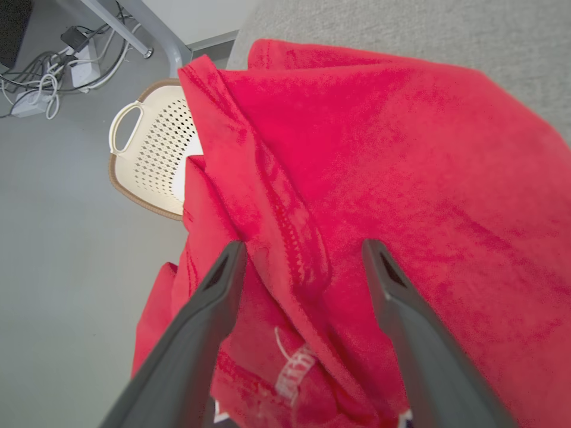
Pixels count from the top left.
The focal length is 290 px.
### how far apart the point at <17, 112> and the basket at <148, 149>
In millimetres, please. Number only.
905

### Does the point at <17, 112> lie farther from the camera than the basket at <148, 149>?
yep

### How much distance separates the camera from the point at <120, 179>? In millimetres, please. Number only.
616

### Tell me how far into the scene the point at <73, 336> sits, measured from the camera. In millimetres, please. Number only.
779

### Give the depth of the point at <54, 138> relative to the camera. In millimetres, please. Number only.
1030

